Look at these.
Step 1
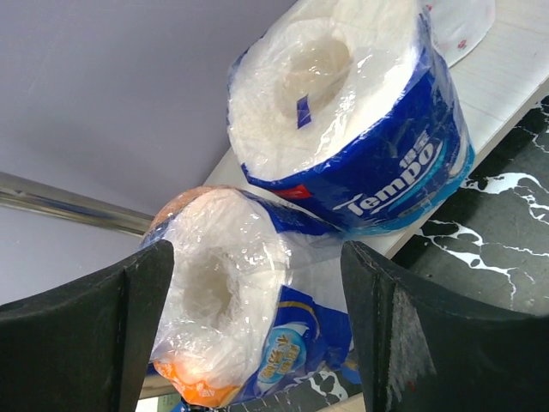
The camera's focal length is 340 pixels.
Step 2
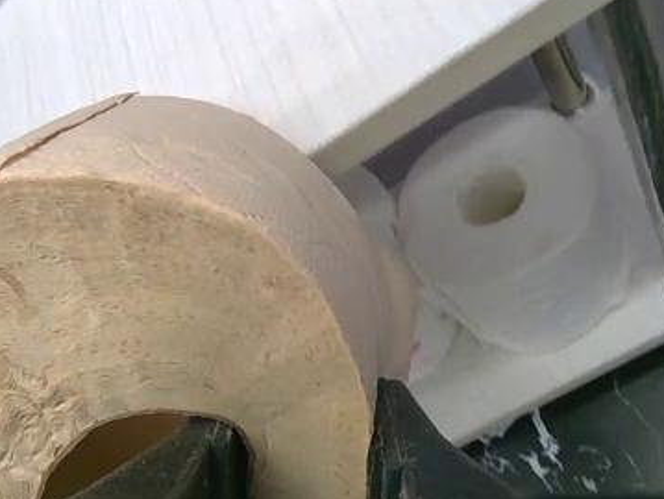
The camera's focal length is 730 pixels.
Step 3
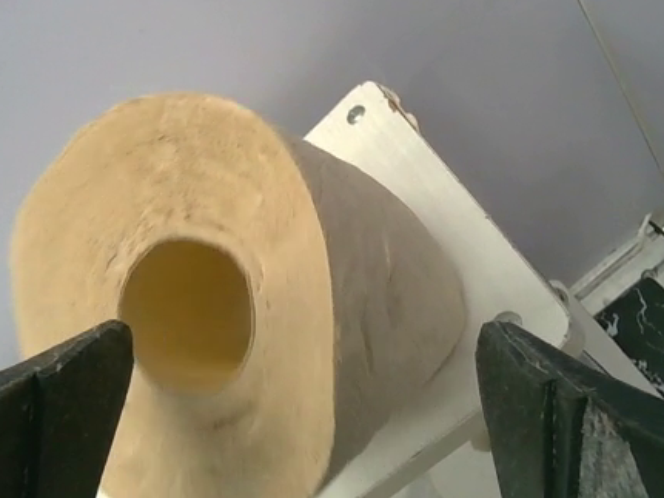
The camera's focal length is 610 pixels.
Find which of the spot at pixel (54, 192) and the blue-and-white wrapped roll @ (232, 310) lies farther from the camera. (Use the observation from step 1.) the spot at pixel (54, 192)
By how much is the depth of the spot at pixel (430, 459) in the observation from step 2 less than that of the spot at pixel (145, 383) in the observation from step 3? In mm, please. 71 millimeters
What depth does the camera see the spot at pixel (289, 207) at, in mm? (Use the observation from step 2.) approx. 120 millimeters
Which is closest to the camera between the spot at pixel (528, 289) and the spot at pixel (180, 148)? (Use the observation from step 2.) the spot at pixel (180, 148)
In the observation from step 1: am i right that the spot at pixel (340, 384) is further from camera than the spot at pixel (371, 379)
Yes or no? yes
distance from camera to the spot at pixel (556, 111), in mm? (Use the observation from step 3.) approx. 438 millimeters
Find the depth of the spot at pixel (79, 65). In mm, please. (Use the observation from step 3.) approx. 319 millimeters
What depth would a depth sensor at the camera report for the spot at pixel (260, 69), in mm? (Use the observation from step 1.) approx. 172 millimeters
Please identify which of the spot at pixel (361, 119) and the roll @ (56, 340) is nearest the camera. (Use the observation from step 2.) the roll @ (56, 340)
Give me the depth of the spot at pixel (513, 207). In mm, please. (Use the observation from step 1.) approx. 244 millimeters
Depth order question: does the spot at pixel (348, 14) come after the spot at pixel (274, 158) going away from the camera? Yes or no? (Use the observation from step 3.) yes
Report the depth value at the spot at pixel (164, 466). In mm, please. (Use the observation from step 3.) approx. 166 millimeters
